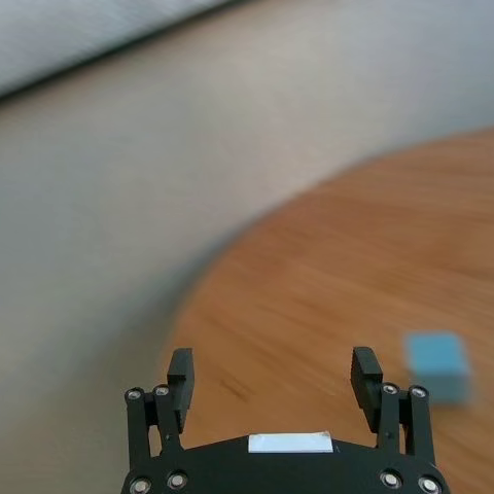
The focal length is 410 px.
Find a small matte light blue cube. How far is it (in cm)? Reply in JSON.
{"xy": [438, 364], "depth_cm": 23.6}
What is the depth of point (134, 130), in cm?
44.7
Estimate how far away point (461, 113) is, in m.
0.63
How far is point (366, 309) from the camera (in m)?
0.34
